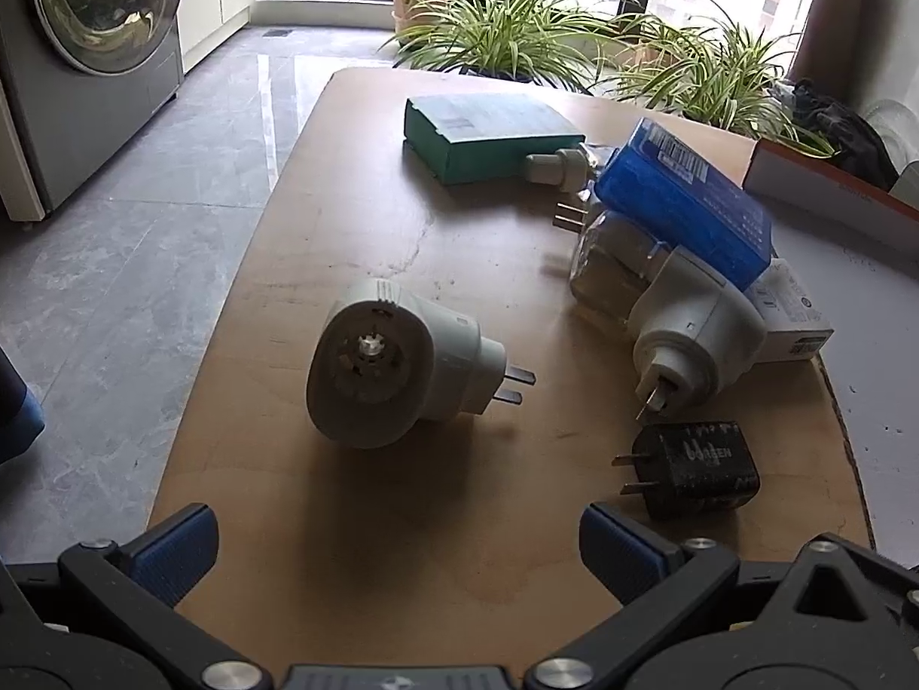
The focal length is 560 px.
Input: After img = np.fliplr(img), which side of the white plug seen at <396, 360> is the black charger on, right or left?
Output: left
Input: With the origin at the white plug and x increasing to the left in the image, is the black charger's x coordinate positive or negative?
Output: negative
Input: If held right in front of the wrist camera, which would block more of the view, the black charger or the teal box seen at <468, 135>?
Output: the teal box
